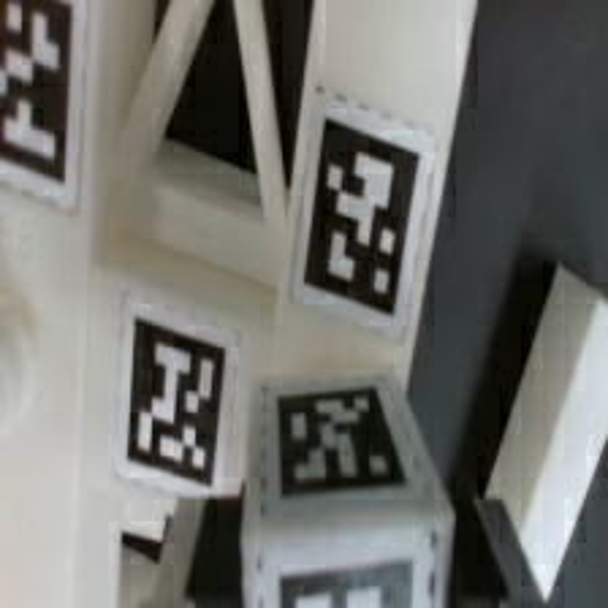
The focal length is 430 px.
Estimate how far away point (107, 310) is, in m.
0.09
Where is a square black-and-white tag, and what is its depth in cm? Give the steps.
Position in the image: (177, 375)
Endpoints: (119, 392), (233, 403)
Apparent span = sqrt((233 - 119)**2 + (403 - 392)**2) = 115 px
Physical span ~ 2.5 cm
Distance = focal length * physical span / apparent span = 430 * 2.5 / 115 = 9.3 cm
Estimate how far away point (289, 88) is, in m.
0.18
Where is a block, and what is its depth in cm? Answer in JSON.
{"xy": [555, 432], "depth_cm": 17.7}
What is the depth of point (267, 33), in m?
0.18
